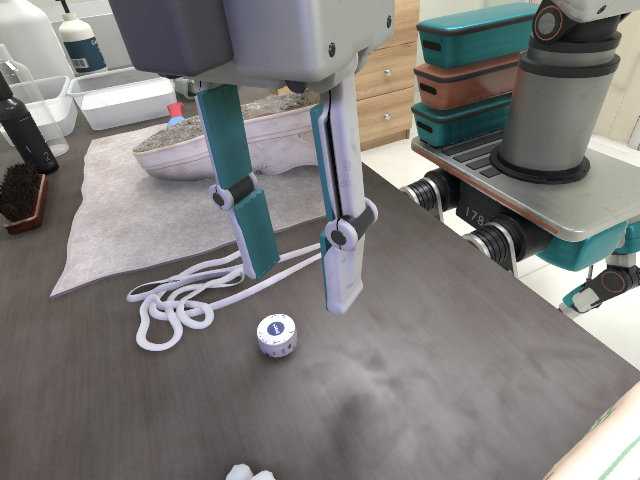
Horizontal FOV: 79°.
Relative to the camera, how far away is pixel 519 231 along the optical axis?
0.757 meters

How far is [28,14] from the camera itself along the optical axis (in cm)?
75.7

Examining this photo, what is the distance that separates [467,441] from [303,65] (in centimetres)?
22.0

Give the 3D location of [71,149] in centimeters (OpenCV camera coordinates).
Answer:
(-40.4, -14.7, 62.5)

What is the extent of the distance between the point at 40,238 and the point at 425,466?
0.446m

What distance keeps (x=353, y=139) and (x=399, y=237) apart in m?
0.228

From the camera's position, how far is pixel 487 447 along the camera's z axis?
0.724 feet

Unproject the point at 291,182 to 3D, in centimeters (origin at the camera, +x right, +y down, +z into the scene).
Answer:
(-3.5, -7.1, 47.6)

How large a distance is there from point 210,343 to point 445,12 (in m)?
2.741

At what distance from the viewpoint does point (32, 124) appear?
52.3 centimetres

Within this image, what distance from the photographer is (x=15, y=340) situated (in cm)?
31.4

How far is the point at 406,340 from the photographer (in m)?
0.282

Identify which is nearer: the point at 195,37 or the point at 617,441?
the point at 195,37

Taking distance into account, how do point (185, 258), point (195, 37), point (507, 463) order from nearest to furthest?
point (195, 37)
point (507, 463)
point (185, 258)

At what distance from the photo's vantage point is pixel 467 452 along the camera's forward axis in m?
0.219

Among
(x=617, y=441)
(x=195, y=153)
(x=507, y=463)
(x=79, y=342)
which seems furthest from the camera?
(x=195, y=153)

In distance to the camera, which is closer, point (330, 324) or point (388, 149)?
point (330, 324)

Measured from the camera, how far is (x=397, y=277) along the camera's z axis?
13.14 inches

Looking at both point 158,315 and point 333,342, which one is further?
point 158,315

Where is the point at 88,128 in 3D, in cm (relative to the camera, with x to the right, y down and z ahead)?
(-41.9, -20.2, 69.7)

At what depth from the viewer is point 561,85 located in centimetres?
67.8

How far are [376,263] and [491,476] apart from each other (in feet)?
0.597

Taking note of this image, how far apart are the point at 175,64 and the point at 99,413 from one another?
9.51 inches
